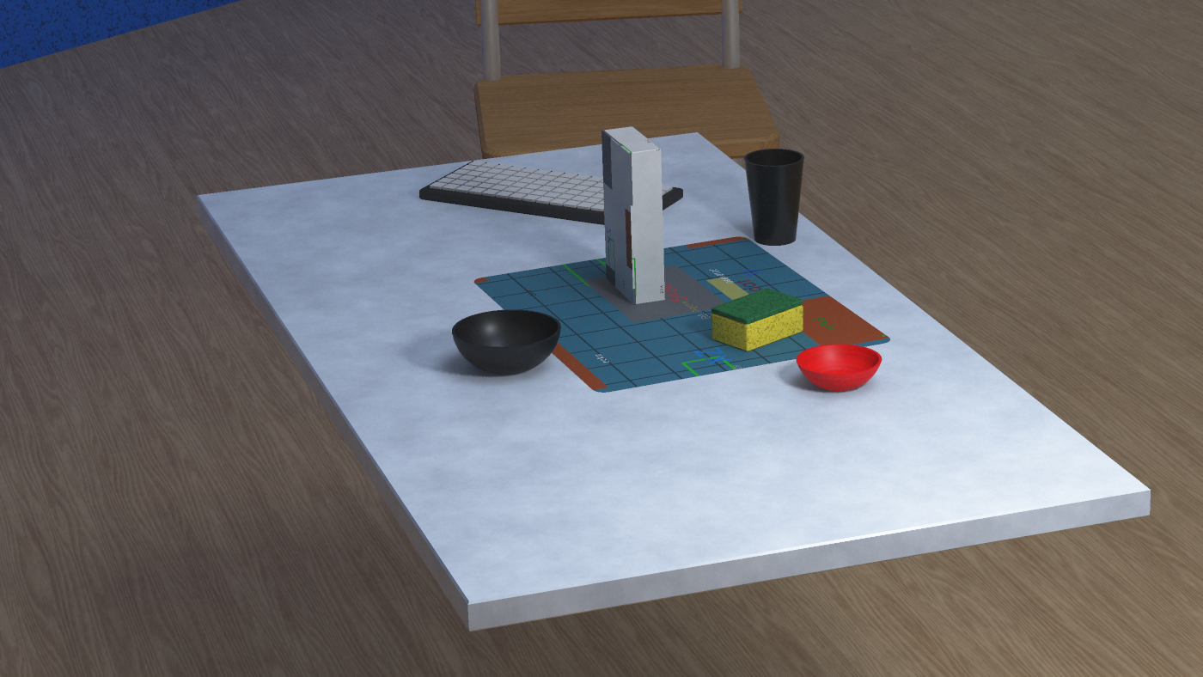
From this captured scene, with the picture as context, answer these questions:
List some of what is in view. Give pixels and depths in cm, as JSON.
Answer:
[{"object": "cup", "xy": [774, 194], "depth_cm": 353.1}, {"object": "box", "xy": [633, 215], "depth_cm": 334.9}]

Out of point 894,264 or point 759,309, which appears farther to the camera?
point 894,264

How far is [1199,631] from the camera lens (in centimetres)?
392.1

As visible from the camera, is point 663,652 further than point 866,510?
Yes

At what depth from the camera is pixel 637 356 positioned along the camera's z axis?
10.611ft

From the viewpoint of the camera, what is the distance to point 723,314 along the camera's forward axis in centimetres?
324.7

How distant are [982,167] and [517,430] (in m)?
2.894

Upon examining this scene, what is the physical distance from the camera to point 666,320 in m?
3.335

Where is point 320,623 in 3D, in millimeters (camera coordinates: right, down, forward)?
(-374, 378, 4026)

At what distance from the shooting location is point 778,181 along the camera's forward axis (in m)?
3.524

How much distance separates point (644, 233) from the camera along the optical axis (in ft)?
11.026

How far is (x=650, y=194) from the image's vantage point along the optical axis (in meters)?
3.347

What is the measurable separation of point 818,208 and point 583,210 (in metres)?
1.978

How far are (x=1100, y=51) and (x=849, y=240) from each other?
1365 mm

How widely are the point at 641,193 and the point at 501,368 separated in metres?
0.297

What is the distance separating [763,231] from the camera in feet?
11.670

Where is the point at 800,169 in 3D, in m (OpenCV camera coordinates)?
(0.232, -0.197, 3.536)

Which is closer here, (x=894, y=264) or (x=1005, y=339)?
(x=1005, y=339)
